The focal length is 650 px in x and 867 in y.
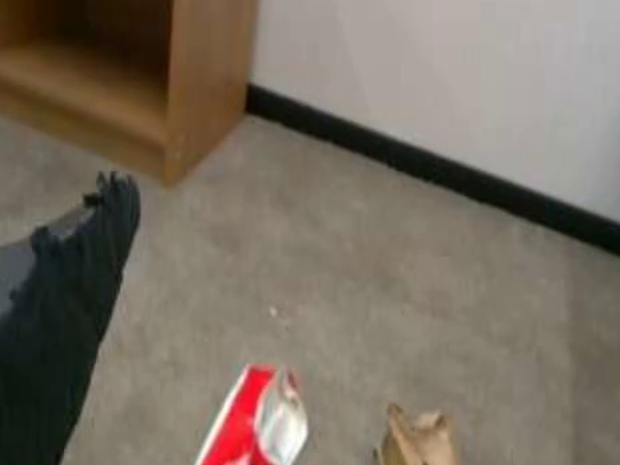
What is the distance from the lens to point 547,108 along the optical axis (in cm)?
118.3

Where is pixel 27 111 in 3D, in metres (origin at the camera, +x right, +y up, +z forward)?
(-0.491, 0.160, 1.168)

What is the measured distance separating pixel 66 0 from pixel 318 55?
0.515 meters

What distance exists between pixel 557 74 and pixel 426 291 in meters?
0.416

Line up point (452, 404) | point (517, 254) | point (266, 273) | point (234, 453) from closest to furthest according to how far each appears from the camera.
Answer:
1. point (234, 453)
2. point (452, 404)
3. point (266, 273)
4. point (517, 254)

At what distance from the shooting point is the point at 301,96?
1.339 m

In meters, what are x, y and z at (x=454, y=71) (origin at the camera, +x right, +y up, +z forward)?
(0.279, 0.231, 1.220)

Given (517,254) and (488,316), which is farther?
(517,254)

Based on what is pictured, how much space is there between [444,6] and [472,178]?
10.20 inches

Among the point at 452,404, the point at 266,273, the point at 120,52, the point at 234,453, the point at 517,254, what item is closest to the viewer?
the point at 234,453

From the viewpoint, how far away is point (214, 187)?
1.140 m

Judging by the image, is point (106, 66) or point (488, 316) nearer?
point (488, 316)

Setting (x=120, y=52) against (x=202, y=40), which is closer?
(x=202, y=40)

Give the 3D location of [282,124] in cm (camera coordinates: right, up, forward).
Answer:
(-5.4, 17.0, 136.8)

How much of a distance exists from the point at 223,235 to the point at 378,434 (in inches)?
14.72

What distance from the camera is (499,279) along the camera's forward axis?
108.6 cm

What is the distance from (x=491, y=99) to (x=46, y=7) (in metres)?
0.866

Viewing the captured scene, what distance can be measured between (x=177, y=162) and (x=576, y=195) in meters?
0.742

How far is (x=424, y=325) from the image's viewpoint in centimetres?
96.3

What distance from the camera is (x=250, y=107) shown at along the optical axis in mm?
1376

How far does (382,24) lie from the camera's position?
4.069ft

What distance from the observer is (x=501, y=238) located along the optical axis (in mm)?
1189

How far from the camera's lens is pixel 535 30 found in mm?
1148
